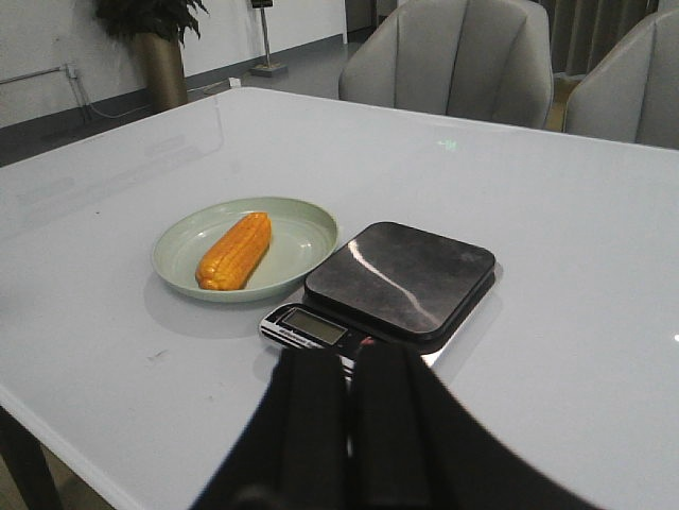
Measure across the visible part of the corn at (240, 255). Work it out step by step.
Actual size ≈ 4.6 cm
Endpoints: (218, 240), (256, 265)
Apparent size = √((256 − 218)² + (265 − 240)²) = 45 px
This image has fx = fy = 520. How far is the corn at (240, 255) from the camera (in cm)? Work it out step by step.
Distance = focal length × actual size / apparent size = 520 × 4.6 / 45 = 53.2 cm
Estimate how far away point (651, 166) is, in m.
0.730
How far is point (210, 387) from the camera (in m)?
0.418
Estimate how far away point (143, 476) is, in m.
0.353
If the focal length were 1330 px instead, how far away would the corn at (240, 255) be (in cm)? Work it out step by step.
Distance = focal length × actual size / apparent size = 1330 × 4.6 / 45 = 136.0 cm
